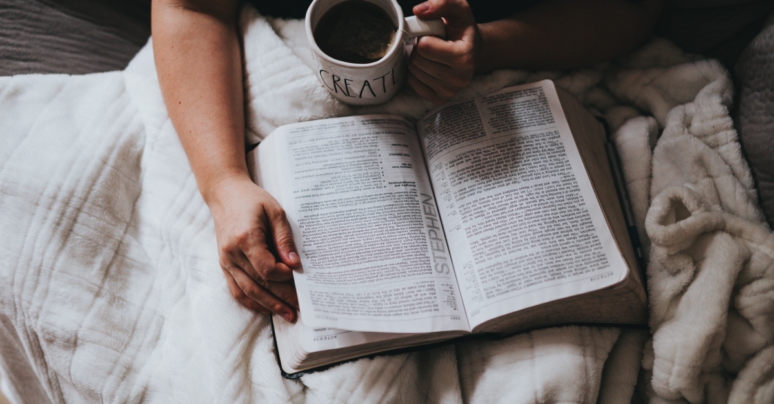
**Question:** Tell me how wide the book page near (516, 201) is. Give it in millimetres.
**Answer:** 128

**Question:** So how long's the open book near (449, 226)? Give it in millimetres.
**Answer:** 281

**Question:** If I'm looking through this camera, how far away is the open book near (449, 226)? Give it in millimetres.
**Answer:** 482

**Question:** What is the true 3D distance from the book page near (516, 201) to the open book near (449, 226)? Give it in millimetres.
**Answer:** 62

**Question:** I want to know how far the book page near (516, 201) is from the camera. Give it in millimetres.
**Answer:** 466

